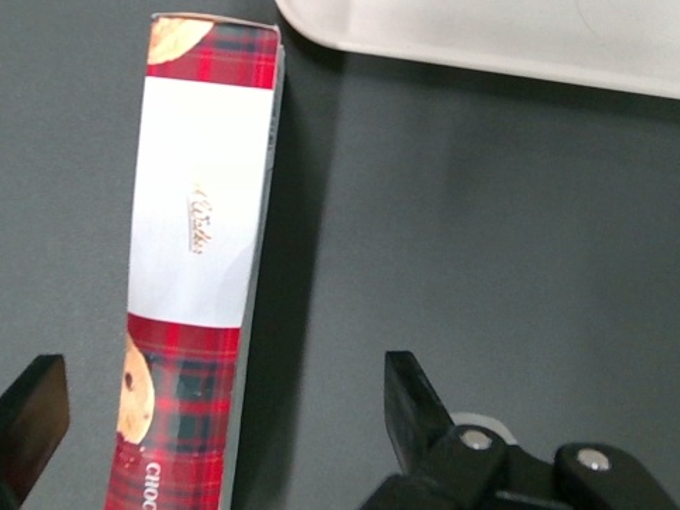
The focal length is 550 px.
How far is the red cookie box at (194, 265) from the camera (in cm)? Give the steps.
Physical size ≈ 3.8 cm
Edges: (130, 259), (254, 271)
Size in pixels = √((254 - 130)² + (271 - 259)²) = 125 px
Depth = focal length × physical size / size in pixels = 550 × 3.8 / 125 = 16.7 cm
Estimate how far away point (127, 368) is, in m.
0.17
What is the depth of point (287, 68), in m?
0.24
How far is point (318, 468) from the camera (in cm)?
25.2
